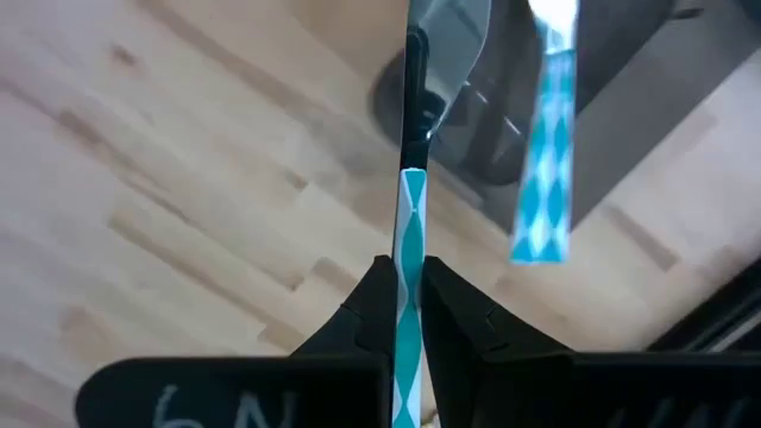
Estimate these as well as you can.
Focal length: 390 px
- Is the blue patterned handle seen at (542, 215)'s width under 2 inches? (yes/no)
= yes
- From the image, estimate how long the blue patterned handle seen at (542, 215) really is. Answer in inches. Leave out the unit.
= 4.7
